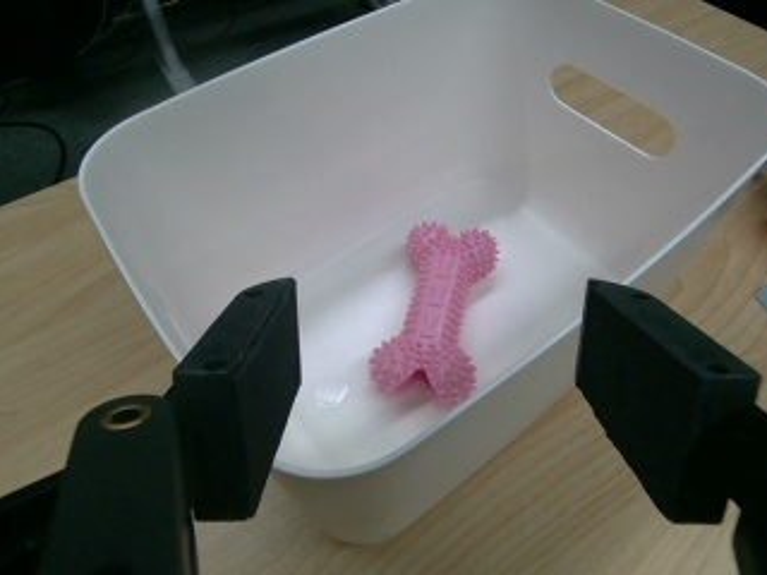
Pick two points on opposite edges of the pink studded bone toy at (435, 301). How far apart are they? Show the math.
Real span ≈ 9.9 cm
Edge pixels: (420, 387), (448, 229)
Apparent span = √((448 - 420)² + (387 - 229)²) = 160 px
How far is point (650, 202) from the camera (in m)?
0.296
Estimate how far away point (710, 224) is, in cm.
20.1
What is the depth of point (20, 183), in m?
1.348
